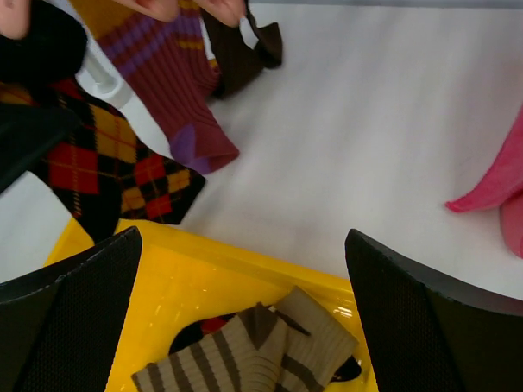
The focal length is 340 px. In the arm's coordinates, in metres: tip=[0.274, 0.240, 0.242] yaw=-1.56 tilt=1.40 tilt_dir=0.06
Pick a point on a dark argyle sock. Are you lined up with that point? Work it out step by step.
Dark argyle sock: pixel (107, 178)
Spot straight below the gripper: (303, 316)
Error right in the picture ≈ -0.123 m
Error up in the picture ≈ 0.081 m
Picture right, in the arm's axes = (cos(yaw), sin(yaw)) = (cos(-1.56), sin(-1.56)) = (0.011, -1.000)
Picture up, in the arm's axes = (-sin(yaw), cos(yaw)) = (1.000, 0.011)
Move = error right × picture right + error up × picture up = -0.123 × (0.011, -1.000) + 0.081 × (1.000, 0.011) = (0.080, 0.124) m
Goal = tip + move = (0.274, 0.240) + (0.080, 0.124) = (0.354, 0.364) m
Length of the move = √(0.080² + 0.124²) = 0.148 m
Lined up (within 0.02 m)? 0.148 ≥ 0.02, so no
